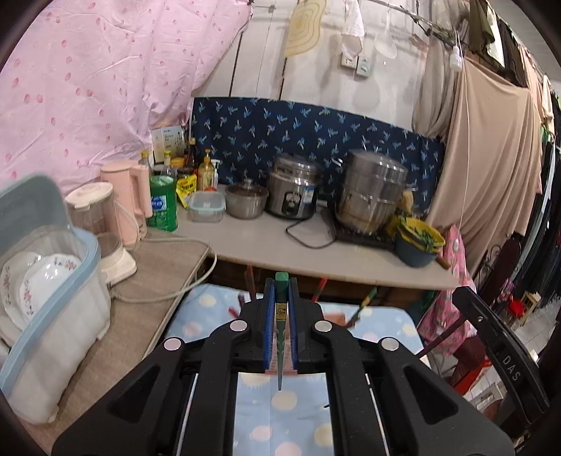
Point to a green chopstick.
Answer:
(280, 336)

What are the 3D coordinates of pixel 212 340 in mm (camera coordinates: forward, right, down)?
(66, -24, 40)

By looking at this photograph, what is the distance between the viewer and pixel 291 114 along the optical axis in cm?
97.2

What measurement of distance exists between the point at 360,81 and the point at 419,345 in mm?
1254

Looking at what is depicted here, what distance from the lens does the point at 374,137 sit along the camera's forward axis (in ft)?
3.23

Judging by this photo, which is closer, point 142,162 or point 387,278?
point 387,278

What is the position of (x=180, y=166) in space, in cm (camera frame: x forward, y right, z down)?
(93.5, -48.9, -29.5)

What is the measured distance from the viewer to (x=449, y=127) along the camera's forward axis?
850 mm

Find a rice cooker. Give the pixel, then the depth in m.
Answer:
(292, 191), 0.871 m

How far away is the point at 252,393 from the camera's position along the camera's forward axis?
1.077 ft

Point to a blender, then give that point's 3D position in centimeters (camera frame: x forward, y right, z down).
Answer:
[102, 224], at (40.7, -45.4, -0.7)

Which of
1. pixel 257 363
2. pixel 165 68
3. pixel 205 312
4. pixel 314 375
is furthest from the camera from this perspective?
pixel 165 68

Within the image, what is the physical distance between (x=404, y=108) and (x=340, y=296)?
111.8 centimetres

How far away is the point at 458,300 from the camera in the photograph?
128 mm

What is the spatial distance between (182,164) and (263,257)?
642 millimetres

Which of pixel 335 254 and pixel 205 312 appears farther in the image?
pixel 335 254

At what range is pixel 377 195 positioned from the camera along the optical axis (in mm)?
756

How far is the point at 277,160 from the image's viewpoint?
2.860 ft

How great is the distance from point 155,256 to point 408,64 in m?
1.58

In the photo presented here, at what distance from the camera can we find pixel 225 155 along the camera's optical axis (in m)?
1.14
